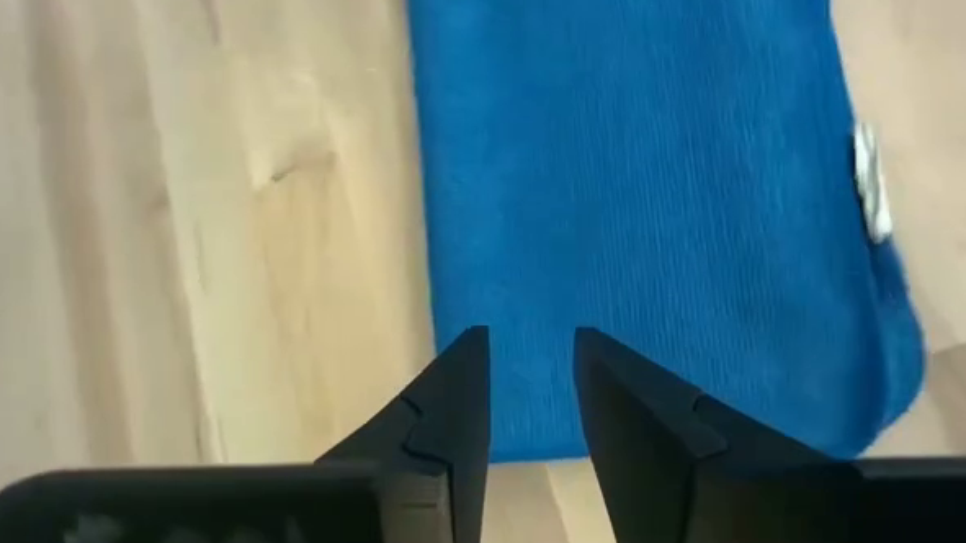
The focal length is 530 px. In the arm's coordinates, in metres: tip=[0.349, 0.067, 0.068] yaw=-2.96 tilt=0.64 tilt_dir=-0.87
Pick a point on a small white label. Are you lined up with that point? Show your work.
Small white label: at (865, 146)
Spot straight below the gripper: (602, 353)
Offset right in the picture ≈ 0.082 m
Offset up in the picture ≈ 0.061 m
Picture right, in the arm's axes = (cos(yaw), sin(yaw)) = (cos(-2.96), sin(-2.96)) = (-0.984, -0.181)
Picture up, in the arm's axes = (-sin(yaw), cos(yaw)) = (0.181, -0.984)
Move = offset right * picture right + offset up * picture up = 0.082 * (-0.984, -0.181) + 0.061 * (0.181, -0.984) = (-0.070, -0.075) m
Goal = tip + move = (0.349, 0.067) + (-0.070, -0.075) = (0.279, -0.008) m
Length of the move = sqrt((-0.070)^2 + (-0.075)^2) = 0.103 m
Lined up (within 0.02 m)? 0.103 >= 0.02, so no
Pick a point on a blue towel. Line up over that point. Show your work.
Blue towel: at (633, 98)
Spot straight below the gripper: (602, 353)
Offset right in the picture ≈ 0.015 m
Offset up in the picture ≈ 0.087 m
Picture right, in the arm's axes = (cos(yaw), sin(yaw)) = (cos(-2.96), sin(-2.96)) = (-0.984, -0.181)
Picture up, in the arm's axes = (-sin(yaw), cos(yaw)) = (0.181, -0.984)
Move = offset right * picture right + offset up * picture up = 0.015 * (-0.984, -0.181) + 0.087 * (0.181, -0.984) = (0.001, -0.088) m
Goal = tip + move = (0.349, 0.067) + (0.001, -0.088) = (0.350, -0.021) m
Length of the move = sqrt(0.001^2 + (-0.088)^2) = 0.088 m
Lined up to begin with (within 0.02 m)? 0.088 >= 0.02, so no
